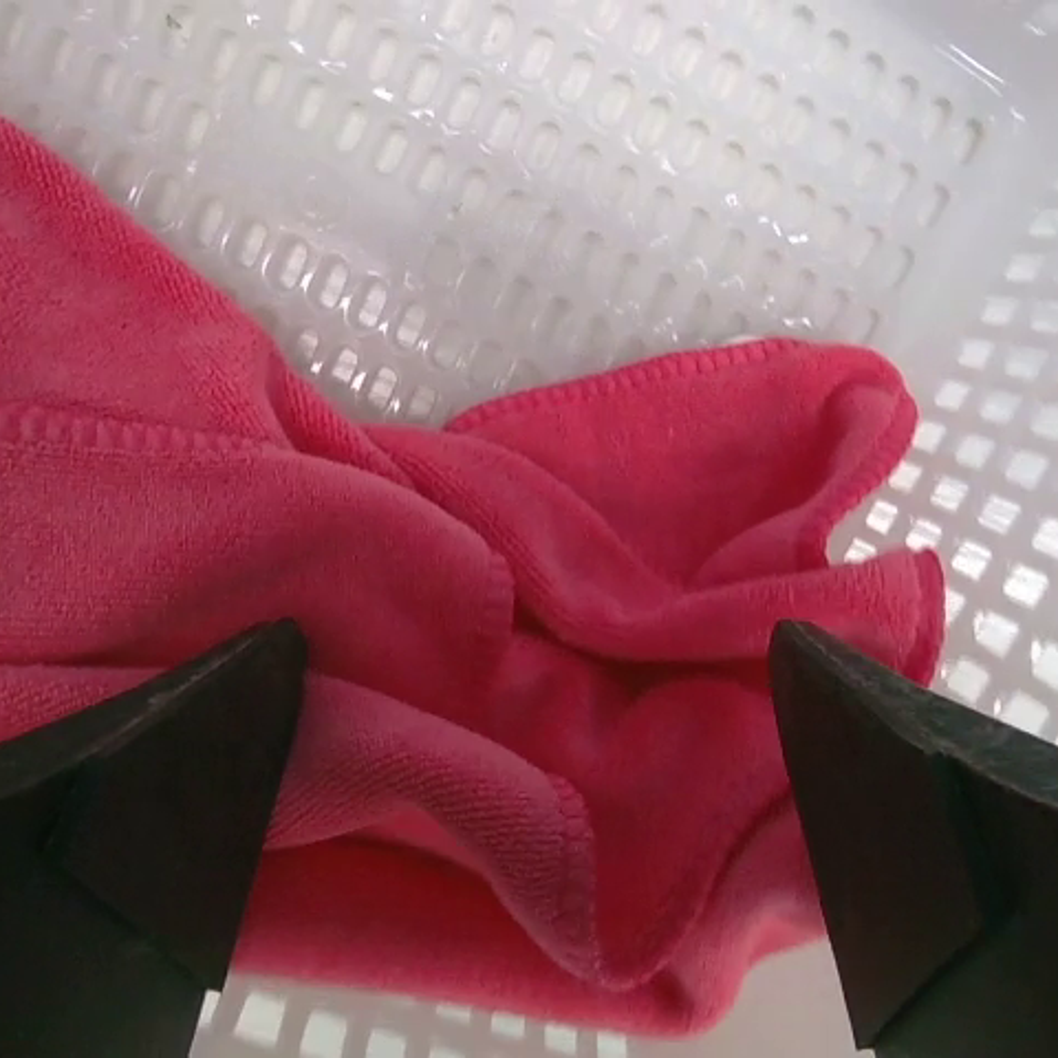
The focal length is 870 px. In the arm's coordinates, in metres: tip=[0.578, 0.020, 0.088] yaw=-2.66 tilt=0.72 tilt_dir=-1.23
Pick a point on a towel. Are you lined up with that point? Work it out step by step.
Towel: pixel (534, 816)
Where the gripper would land if it went straight down: (528, 615)
Error right in the image ~ -0.002 m
Error up in the image ~ -0.021 m
Image right, in the arm's axes = (cos(yaw), sin(yaw)) = (cos(-2.66), sin(-2.66)) = (-0.886, -0.463)
Image up, in the arm's axes = (-sin(yaw), cos(yaw)) = (0.463, -0.886)
Move = error right * image right + error up * image up = -0.002 * (-0.886, -0.463) + (-0.021) * (0.463, -0.886) = (-0.008, 0.020) m
Target = tip + move = (0.578, 0.020) + (-0.008, 0.020) = (0.570, 0.040) m
Length of the move = sqrt((-0.008)**2 + 0.020**2) = 0.022 m
Lined up (within 0.02 m)? 0.022 >= 0.02, so no
